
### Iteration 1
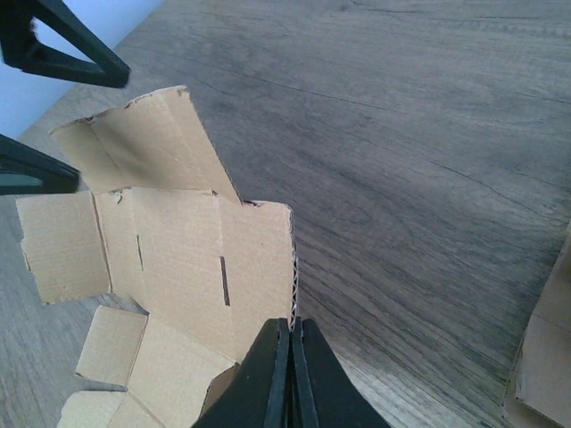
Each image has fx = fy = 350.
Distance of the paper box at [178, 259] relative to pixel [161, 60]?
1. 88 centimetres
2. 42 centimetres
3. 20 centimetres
2

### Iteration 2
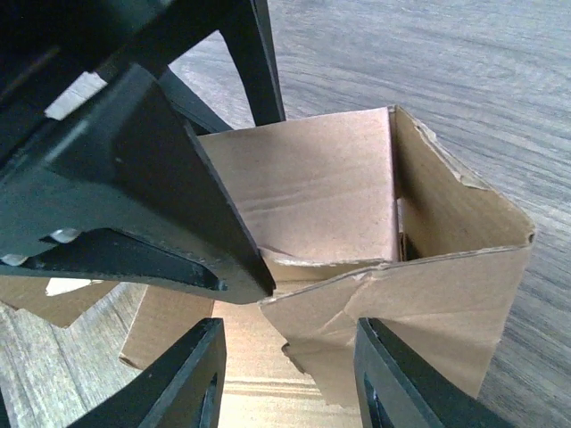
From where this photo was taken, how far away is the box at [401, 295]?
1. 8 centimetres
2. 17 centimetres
1
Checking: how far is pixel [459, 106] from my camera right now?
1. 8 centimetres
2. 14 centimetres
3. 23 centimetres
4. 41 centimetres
3

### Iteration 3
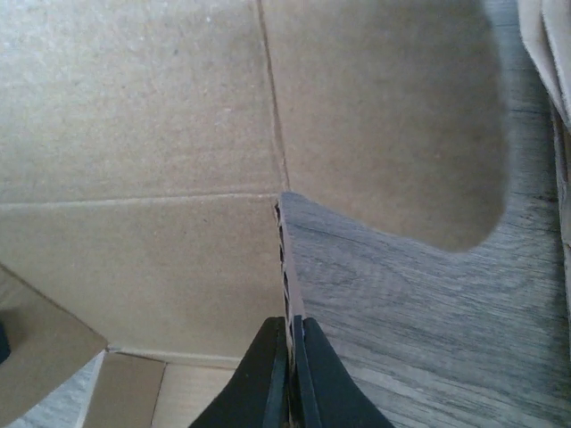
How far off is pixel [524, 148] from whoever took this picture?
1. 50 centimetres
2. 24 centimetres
2
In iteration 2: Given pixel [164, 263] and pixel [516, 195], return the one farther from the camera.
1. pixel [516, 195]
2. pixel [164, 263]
1
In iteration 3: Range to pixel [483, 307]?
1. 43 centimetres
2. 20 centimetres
2

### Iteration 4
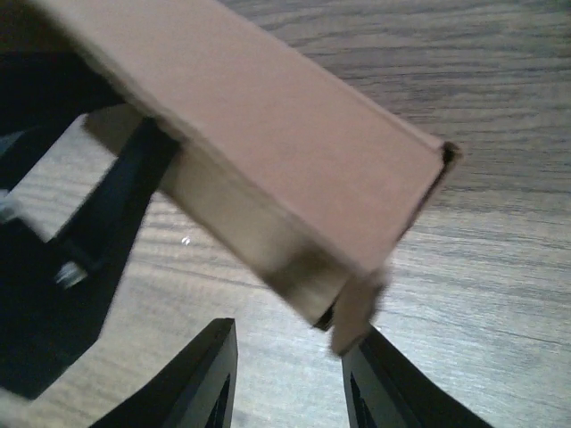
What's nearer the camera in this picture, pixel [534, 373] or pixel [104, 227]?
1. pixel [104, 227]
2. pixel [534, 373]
1
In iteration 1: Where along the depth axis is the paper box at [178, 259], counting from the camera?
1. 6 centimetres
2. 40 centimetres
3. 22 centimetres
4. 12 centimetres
3
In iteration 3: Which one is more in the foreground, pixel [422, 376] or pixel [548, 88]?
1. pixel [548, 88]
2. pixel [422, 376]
2
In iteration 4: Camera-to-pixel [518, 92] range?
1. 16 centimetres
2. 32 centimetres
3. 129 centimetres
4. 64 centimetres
1
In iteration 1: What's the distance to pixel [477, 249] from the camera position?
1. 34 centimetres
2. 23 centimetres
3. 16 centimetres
2
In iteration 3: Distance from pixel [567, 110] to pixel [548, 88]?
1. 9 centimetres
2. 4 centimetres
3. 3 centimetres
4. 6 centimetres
3
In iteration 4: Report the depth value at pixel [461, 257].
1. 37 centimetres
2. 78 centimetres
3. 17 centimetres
3
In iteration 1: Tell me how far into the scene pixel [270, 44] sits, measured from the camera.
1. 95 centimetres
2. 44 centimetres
2
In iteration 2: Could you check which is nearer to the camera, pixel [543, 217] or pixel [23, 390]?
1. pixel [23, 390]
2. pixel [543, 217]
2
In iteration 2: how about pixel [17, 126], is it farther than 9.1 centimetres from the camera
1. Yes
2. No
2
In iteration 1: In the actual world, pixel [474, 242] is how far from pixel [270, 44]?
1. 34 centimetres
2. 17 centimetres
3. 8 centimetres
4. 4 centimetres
1
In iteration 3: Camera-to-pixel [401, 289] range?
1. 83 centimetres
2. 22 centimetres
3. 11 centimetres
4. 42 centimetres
2
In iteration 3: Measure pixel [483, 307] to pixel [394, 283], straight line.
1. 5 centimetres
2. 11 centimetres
1
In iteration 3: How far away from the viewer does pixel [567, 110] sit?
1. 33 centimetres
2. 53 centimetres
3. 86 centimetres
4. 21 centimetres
4
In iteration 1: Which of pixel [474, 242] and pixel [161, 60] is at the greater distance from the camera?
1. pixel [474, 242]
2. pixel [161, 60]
2
